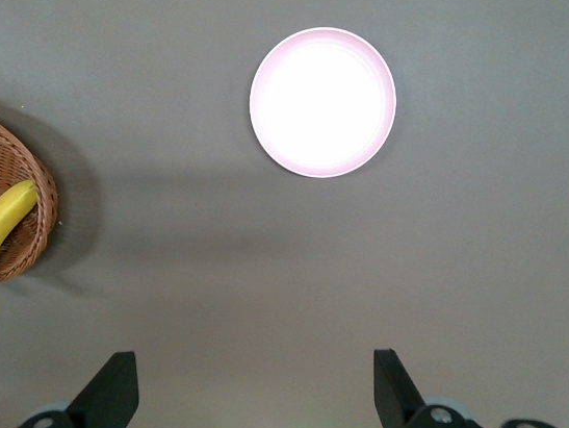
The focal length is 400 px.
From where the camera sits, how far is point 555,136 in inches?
21.97

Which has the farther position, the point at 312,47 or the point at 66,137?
the point at 66,137

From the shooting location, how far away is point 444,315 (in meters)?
0.626

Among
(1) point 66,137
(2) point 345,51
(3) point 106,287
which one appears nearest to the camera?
(2) point 345,51

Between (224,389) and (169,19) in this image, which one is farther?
(224,389)

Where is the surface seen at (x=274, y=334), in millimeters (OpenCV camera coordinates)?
(-17, 194, 647)

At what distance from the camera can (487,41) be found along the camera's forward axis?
535 millimetres

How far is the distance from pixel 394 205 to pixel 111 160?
0.424m

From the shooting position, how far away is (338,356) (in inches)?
25.60

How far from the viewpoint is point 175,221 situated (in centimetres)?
61.2

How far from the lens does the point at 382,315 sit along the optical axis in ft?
2.069

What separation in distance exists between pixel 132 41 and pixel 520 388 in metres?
0.797

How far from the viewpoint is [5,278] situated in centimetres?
57.8

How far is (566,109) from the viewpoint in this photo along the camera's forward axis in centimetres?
54.9

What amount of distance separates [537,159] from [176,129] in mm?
517

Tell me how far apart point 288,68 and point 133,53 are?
0.220m

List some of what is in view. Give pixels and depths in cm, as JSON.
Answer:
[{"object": "pink plate", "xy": [322, 102], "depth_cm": 55.3}]

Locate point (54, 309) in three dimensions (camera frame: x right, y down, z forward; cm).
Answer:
(-37.9, 15.8, 65.7)
